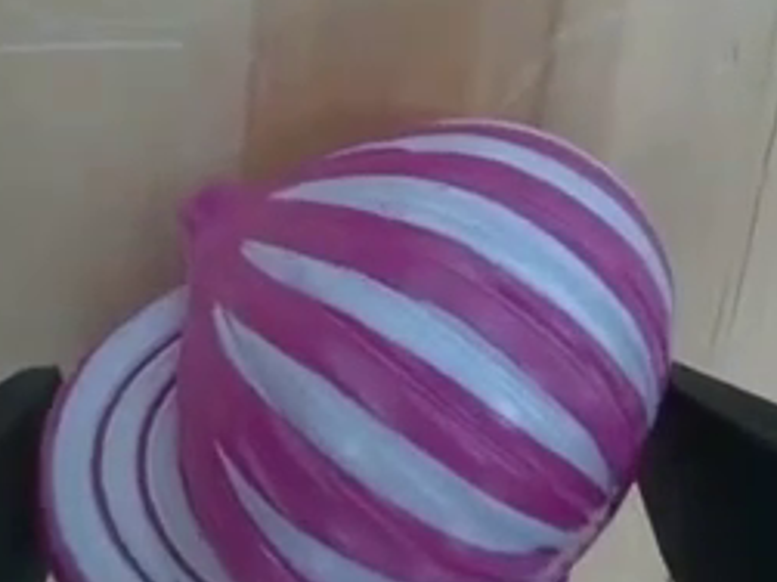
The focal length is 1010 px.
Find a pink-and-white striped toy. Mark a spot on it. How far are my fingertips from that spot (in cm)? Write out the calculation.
Where the fingertips would meet: pixel (352, 402), depth ≈ 10.9 cm
Pink-and-white striped toy: pixel (345, 441), depth ≈ 8.4 cm
Forward = object depth − fingertip depth = 8.4 − 10.9 = -2.5 cm
Right of the fingertips ≈ -0.3 cm
Down from the fingertips ≈ -0.1 cm
Straight-line distance = √(forward² + right² + down²) = √((-2.5)² + (-0.3)² + (-0.1)²) = 2.5 cm
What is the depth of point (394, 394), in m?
0.09
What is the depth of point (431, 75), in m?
0.11
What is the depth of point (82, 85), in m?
0.11
